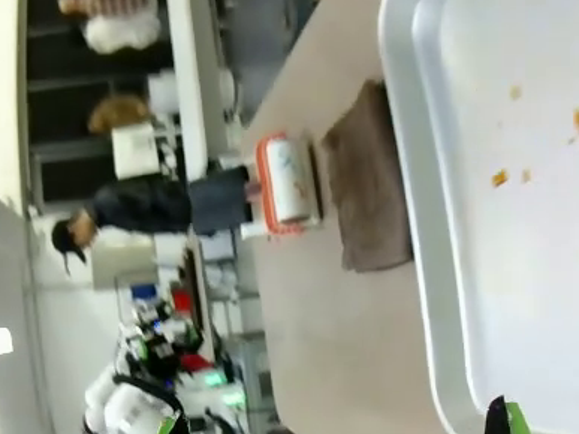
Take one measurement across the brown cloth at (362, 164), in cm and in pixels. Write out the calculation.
Real span ≈ 16.6 cm
Edge pixels: (352, 106), (380, 268)
Span in pixels = √((380 − 352)² + (268 − 106)²) = 164 px
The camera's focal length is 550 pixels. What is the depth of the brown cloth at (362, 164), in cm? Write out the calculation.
Distance = focal length × real span / span in pixels = 550 × 16.6 / 164 = 55.7 cm
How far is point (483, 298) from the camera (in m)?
0.356
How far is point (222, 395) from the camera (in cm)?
239.2
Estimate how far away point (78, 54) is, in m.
5.815
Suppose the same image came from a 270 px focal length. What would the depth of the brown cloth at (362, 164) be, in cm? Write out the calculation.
Distance = focal length × real span / span in pixels = 270 × 16.6 / 164 = 27.3 cm
